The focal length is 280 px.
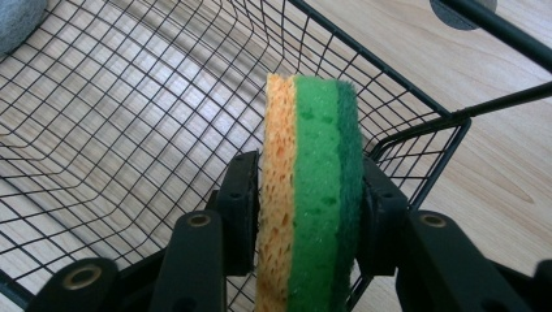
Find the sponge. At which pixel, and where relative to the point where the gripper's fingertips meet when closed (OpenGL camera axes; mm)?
(311,195), offset (0, -3, 42)

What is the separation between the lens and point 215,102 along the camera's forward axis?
18.2 centimetres

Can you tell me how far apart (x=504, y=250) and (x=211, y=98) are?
8.37 inches

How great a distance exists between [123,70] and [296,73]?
11.2 cm

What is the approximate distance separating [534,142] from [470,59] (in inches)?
2.79

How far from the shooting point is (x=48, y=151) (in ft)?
0.57

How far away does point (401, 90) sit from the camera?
0.19 m

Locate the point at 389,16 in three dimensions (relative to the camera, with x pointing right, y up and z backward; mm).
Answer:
(80, 98, -197)

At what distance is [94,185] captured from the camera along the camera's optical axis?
6.78 inches

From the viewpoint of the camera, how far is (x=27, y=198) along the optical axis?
0.17 metres

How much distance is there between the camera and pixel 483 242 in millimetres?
181

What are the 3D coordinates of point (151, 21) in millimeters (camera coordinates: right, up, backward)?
(-82, 89, -187)

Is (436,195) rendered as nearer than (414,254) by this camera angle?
No

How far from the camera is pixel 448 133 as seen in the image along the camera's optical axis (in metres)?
0.19

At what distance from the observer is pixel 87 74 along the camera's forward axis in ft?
0.59

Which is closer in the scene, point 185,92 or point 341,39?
point 341,39

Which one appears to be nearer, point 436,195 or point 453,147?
point 453,147

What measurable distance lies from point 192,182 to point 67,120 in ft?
0.29
